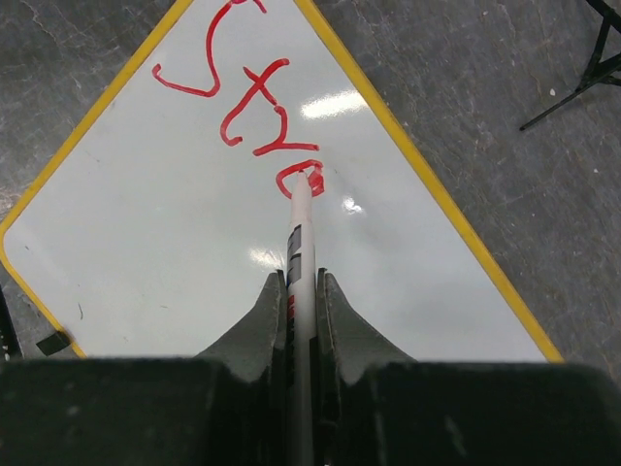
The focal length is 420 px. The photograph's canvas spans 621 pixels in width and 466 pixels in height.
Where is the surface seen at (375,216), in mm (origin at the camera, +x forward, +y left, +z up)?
(196, -30, 8)

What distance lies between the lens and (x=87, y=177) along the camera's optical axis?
0.245 m

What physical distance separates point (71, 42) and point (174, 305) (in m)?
0.246

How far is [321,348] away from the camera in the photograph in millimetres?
82

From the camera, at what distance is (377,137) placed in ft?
0.613

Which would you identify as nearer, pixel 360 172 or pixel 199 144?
pixel 360 172

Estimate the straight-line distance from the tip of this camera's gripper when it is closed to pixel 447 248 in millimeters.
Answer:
77

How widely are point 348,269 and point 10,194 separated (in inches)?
11.15

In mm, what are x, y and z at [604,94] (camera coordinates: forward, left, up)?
(465, -329, 154)

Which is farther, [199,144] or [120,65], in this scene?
[120,65]

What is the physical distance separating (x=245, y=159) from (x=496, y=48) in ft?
1.172

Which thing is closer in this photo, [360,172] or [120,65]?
[360,172]

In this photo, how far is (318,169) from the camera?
0.650 feet

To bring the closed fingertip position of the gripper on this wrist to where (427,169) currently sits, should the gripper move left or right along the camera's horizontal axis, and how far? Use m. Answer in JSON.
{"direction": "right", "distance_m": 0.053}

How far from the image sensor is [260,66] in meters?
0.191

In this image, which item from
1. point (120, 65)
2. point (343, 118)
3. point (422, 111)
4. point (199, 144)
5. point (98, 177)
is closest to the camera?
point (343, 118)

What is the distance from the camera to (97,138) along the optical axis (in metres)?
0.233

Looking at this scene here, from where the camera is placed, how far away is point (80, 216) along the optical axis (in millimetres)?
258

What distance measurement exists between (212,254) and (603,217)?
43.5 cm

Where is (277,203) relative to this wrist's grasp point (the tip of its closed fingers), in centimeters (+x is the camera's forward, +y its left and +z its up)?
(6.1, 1.5, 3.2)

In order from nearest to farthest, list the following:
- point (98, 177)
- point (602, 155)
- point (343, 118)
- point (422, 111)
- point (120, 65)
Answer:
point (343, 118), point (98, 177), point (120, 65), point (422, 111), point (602, 155)

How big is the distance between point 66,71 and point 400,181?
1.000ft

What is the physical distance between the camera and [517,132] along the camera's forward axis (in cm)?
43.6

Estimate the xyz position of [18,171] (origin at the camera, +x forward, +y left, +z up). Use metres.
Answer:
(0.328, 0.230, 0.049)

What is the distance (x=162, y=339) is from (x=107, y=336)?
1.89 inches

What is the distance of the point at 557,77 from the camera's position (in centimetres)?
45.1

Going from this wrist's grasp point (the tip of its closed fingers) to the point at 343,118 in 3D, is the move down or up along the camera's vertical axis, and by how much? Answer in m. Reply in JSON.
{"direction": "up", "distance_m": 0.068}
